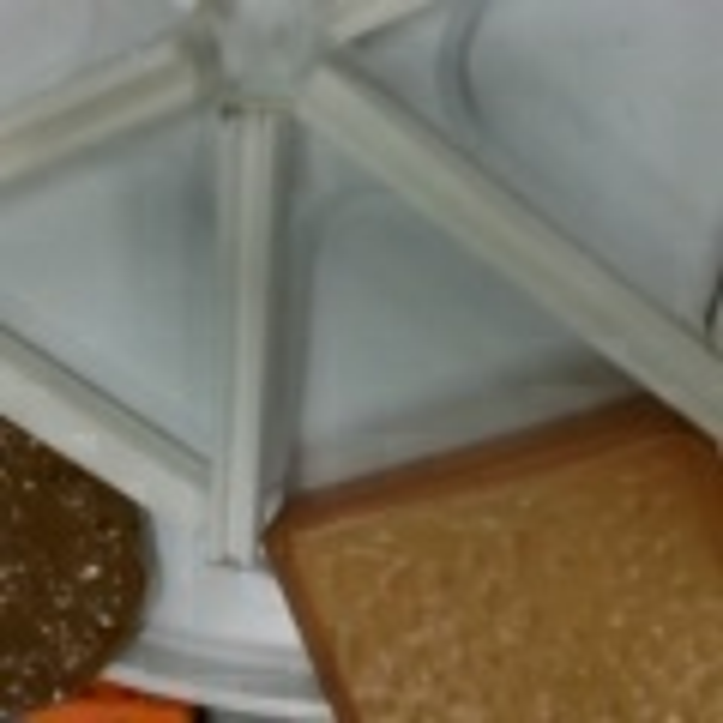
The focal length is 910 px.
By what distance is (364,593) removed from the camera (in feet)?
0.55

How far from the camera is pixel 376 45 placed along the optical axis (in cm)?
13.2

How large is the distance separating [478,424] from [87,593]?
0.280 feet

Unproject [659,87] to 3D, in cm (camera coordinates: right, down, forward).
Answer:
(4.0, -4.5, 13.8)

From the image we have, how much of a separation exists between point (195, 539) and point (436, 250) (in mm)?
80

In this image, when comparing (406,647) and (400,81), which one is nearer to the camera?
(400,81)

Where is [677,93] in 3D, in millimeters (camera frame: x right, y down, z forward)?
(43, -44, 138)

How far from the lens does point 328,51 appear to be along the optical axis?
0.404 feet

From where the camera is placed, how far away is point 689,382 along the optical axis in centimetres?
13.8

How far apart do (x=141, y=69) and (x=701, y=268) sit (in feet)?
0.29

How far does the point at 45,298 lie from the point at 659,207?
0.11 meters

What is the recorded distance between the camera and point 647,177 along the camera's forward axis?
143 millimetres

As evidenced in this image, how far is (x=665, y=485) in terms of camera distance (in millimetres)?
152

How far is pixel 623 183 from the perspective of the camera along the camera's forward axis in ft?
0.47

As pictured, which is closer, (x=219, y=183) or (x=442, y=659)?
(x=219, y=183)

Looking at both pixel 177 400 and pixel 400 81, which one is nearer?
pixel 400 81

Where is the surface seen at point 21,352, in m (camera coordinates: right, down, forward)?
(-0.067, -0.007, 0.166)

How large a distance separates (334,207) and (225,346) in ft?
0.09

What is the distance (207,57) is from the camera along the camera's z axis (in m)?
0.13

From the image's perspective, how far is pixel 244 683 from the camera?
194 millimetres

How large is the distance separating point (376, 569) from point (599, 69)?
9.2 cm
